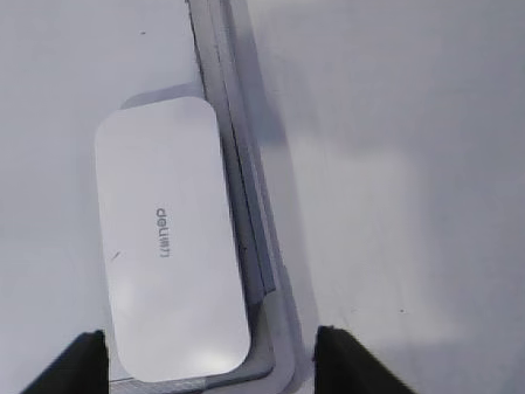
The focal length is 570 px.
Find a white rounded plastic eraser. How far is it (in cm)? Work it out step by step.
Position in the image: (167, 235)
Edges: (146, 106), (187, 377)
Apparent span = sqrt((187 - 146)^2 + (377 - 106)^2) = 274 px
Real span ≈ 12.9 cm
Depth = focal length * real span / apparent span = 570 * 12.9 / 274 = 26.8 cm
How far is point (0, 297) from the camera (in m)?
0.307
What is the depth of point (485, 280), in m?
0.269
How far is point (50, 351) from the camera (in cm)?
29.7
